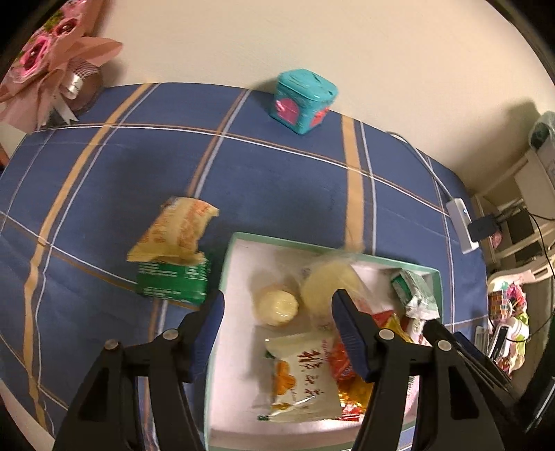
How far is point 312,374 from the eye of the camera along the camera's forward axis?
0.505 ft

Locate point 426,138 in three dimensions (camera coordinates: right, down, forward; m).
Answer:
(0.348, -0.231, 0.363)

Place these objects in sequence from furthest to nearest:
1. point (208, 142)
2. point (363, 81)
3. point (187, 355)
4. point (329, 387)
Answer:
1. point (363, 81)
2. point (208, 142)
3. point (329, 387)
4. point (187, 355)

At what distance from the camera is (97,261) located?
0.181 metres

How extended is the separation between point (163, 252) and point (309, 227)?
165 millimetres

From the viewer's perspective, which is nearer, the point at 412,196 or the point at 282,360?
the point at 282,360

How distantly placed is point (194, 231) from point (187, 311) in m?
0.080

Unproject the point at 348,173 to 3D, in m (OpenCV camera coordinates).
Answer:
(0.109, -0.097, 0.299)

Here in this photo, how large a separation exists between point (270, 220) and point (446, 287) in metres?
0.317

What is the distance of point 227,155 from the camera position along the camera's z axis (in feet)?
0.871

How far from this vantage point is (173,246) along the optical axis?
153 millimetres

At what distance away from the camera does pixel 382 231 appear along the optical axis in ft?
0.904

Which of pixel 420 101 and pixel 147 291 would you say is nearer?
pixel 147 291

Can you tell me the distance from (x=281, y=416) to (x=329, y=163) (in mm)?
319

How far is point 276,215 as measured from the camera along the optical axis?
248mm

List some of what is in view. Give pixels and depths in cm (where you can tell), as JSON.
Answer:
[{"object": "yellow packet", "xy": [177, 231], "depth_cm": 15.8}, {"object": "white packet", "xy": [302, 378], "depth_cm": 15.2}, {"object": "green packet", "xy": [173, 283], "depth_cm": 17.7}, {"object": "pink bouquet", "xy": [52, 52]}, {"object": "green-rimmed white box", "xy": [227, 264], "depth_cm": 19.2}, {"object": "teal cube tin", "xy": [305, 101], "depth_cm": 24.9}]

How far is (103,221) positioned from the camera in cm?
19.9

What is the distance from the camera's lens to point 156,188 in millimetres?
229
